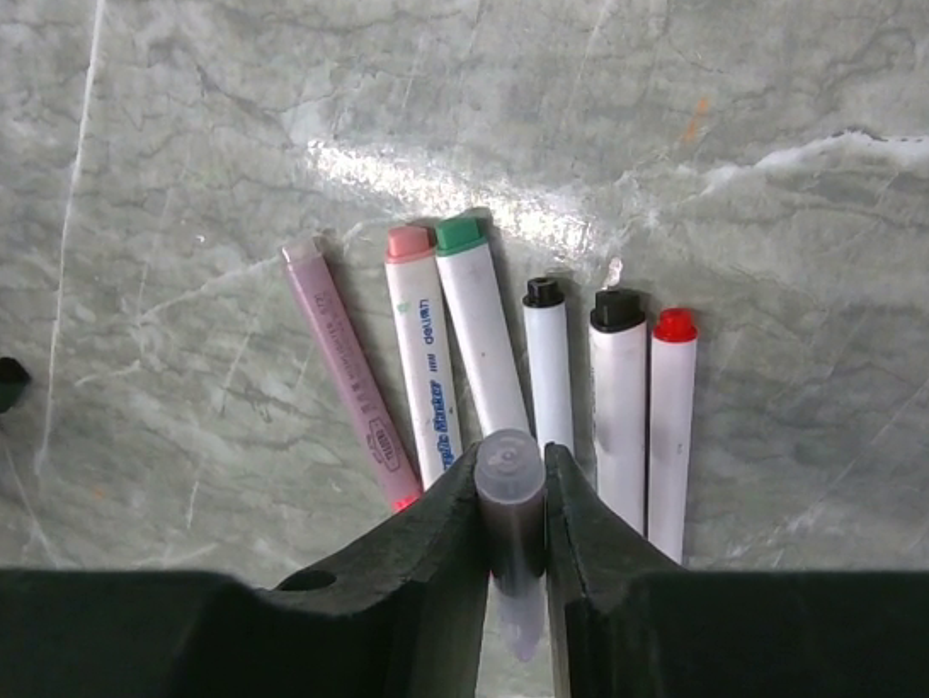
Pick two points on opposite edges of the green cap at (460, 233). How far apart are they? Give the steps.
Physical size ≈ 1.0 cm
Endpoints: (437, 241), (479, 227)
Apparent size = √((479 - 437)² + (241 - 227)²) = 44 px
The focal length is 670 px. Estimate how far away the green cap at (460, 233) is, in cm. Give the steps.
Depth = focal length × physical size / apparent size = 670 × 1.0 / 44 = 15.2 cm
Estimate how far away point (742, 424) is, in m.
0.159
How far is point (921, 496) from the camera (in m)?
0.149
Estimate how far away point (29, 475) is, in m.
0.308
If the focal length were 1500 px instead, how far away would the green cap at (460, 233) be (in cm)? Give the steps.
Depth = focal length × physical size / apparent size = 1500 × 1.0 / 44 = 34.1 cm
